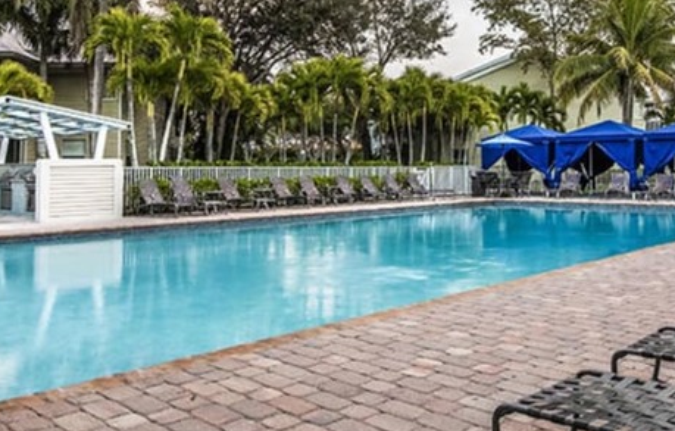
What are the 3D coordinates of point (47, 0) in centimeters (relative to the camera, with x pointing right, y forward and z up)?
(-917, 2321, 681)

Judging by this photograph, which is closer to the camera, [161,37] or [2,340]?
[2,340]

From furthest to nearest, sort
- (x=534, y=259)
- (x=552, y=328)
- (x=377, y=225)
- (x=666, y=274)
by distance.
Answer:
1. (x=377, y=225)
2. (x=534, y=259)
3. (x=666, y=274)
4. (x=552, y=328)

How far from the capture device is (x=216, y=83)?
18.7 metres

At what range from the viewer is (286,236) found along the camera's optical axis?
1437 centimetres

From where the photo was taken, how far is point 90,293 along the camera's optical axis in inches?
331

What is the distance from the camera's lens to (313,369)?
13.9 ft

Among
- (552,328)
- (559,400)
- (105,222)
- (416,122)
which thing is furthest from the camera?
(416,122)

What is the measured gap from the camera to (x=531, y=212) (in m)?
19.9

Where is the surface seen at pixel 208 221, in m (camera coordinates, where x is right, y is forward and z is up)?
(-2.60, 14.77, -0.11)

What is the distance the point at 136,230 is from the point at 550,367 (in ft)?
35.0

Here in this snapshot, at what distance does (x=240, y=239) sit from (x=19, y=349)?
7.69 metres

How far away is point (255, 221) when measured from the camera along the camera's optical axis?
1551 centimetres

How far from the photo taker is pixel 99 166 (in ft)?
49.5

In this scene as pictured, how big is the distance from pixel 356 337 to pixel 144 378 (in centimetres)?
150

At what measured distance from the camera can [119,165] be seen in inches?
612

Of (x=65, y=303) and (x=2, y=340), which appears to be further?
(x=65, y=303)

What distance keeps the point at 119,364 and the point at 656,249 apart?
24.6 feet

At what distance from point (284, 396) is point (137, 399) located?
734mm

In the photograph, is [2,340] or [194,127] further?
[194,127]

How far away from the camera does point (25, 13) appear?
23.7 meters

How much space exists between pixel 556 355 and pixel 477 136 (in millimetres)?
27056

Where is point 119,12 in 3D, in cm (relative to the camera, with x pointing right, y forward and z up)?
(-519, 1742, 485)
